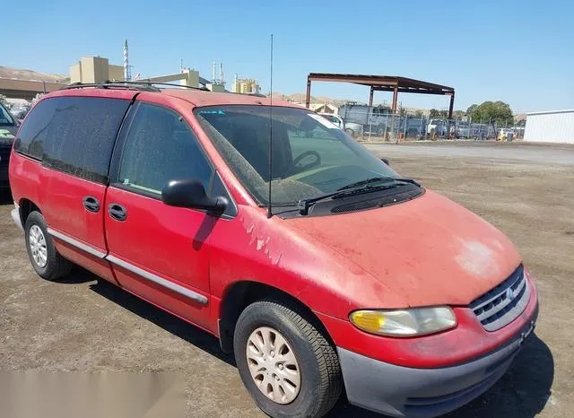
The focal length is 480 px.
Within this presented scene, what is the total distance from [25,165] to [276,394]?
3.47 meters

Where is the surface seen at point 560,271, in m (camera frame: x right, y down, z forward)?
(3.05, 0.70, 5.39)

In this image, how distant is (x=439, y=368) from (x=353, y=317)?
0.45 m

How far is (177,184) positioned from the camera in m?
2.75

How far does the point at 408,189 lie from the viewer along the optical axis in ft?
11.7

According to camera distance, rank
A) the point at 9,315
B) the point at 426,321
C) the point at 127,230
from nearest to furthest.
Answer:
the point at 426,321, the point at 127,230, the point at 9,315

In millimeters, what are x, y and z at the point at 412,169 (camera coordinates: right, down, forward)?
(3812, -1189, 14734)

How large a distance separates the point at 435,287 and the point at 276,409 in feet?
3.71

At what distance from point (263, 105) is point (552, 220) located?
6.31 meters

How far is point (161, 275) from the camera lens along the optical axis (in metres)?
3.25

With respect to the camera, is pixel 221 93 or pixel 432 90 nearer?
pixel 221 93

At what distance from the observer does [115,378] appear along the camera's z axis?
3172 mm

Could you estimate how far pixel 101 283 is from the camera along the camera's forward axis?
188 inches

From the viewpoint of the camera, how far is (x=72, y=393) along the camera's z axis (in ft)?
9.95

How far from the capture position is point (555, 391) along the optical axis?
3.11 metres

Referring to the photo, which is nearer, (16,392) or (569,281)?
(16,392)

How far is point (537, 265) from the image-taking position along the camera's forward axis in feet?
18.2

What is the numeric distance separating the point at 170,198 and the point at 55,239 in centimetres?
212

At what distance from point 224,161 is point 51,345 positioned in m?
1.94

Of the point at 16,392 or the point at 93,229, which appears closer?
the point at 16,392

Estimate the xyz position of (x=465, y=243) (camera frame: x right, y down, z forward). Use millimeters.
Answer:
(1069, 206, 2891)

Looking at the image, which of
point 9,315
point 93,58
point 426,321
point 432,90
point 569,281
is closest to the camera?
point 426,321

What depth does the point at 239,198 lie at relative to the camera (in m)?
2.86
